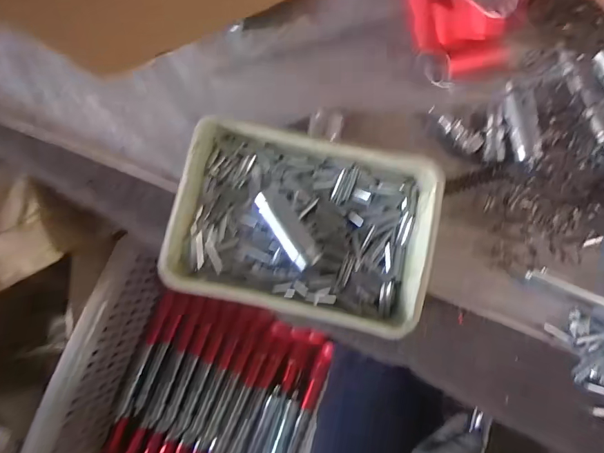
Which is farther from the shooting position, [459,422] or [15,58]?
[459,422]

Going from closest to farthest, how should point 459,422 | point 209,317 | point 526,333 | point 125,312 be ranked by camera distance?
point 526,333 → point 459,422 → point 125,312 → point 209,317

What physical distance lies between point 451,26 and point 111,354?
29.95 inches

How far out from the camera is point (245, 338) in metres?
0.831

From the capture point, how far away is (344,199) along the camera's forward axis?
0.331 m

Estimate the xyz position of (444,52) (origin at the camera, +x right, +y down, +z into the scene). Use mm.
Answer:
(115, -141, 315)

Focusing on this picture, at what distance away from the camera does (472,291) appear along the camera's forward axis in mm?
340

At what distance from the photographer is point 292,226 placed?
12.24 inches

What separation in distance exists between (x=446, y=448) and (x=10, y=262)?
1.931 ft

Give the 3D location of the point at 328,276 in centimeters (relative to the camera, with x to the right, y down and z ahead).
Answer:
(2.2, 4.2, 32.8)

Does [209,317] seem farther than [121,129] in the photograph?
Yes

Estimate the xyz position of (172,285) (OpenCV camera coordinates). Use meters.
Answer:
(-0.098, 0.045, 0.294)

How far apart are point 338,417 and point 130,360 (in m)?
0.536

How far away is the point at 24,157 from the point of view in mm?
377

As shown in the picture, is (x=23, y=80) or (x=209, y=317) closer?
(x=23, y=80)

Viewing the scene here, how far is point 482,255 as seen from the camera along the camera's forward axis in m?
0.338

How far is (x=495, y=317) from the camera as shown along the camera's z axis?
0.333m

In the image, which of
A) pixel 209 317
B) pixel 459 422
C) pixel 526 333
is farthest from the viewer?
pixel 209 317

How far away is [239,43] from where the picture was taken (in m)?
0.357

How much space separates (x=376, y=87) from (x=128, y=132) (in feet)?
0.755

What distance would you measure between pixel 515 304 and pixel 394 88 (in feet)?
0.704

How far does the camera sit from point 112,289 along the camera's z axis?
2.081 ft

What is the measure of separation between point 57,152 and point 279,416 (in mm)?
672
